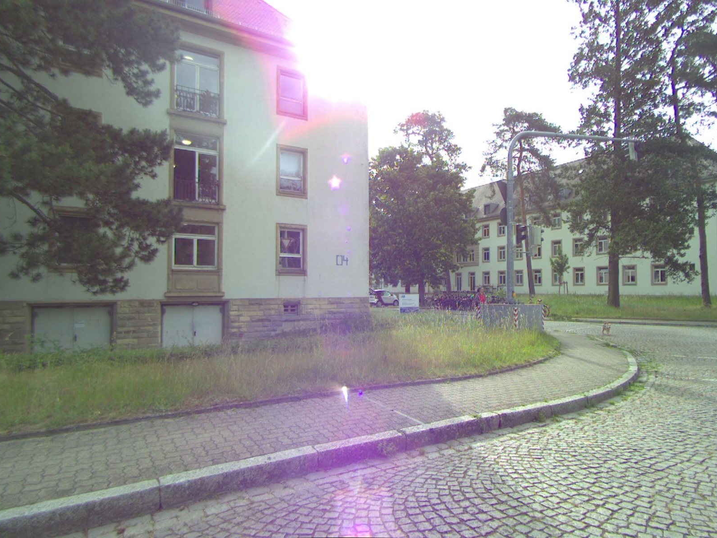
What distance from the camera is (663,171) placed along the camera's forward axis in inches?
1090

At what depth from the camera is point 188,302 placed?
18.0 metres

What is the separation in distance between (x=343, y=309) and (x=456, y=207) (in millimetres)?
18385

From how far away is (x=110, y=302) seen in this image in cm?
1639

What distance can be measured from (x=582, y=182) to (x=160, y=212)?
2327cm

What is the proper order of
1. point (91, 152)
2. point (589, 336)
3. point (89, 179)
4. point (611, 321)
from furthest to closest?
point (611, 321) > point (589, 336) > point (91, 152) > point (89, 179)

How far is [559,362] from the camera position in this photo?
876 centimetres

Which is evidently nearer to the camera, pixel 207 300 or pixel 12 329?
pixel 12 329

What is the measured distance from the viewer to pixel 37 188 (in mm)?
8095

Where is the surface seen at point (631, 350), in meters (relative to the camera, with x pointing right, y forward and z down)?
(7.23, 11.86, 2.07)

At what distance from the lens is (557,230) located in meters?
57.5

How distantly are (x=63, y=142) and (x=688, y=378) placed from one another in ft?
43.8

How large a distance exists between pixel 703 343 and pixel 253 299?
1555 cm

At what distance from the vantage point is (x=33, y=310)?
49.9 ft

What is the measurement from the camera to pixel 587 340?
12.8 metres

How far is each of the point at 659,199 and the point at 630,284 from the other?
1125 inches

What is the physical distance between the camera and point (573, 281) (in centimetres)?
5555

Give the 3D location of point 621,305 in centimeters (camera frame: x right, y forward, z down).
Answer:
(1526, 2598, 206)

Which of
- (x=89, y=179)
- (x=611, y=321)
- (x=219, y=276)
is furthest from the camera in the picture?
(x=611, y=321)

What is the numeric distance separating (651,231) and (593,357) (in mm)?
15730

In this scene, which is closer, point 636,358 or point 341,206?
point 636,358

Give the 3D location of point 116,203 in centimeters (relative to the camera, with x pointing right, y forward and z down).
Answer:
(-644, 1160, -167)

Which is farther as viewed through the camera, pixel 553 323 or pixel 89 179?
pixel 553 323
